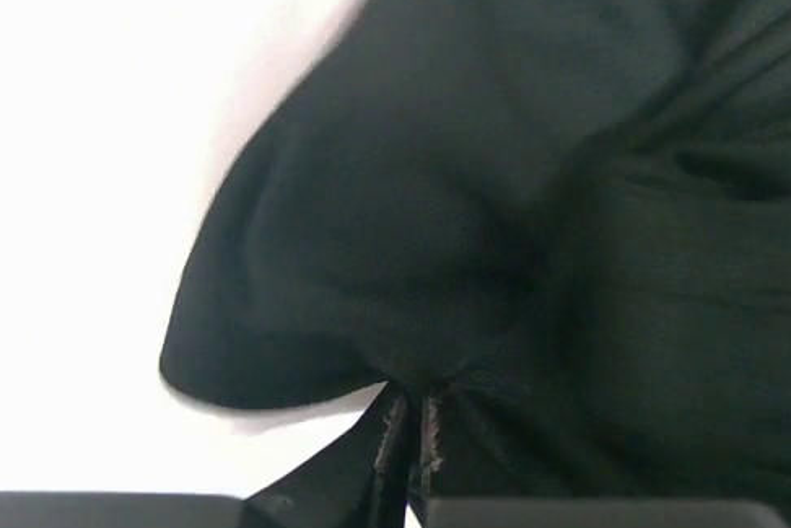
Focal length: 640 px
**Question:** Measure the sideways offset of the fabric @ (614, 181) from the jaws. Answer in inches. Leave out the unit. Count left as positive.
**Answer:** -1.9

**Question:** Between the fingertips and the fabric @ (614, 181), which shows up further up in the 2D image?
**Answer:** The fabric @ (614, 181)

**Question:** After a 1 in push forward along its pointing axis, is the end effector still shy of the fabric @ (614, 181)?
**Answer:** Yes

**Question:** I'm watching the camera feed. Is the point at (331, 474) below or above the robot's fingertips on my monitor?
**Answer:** Below

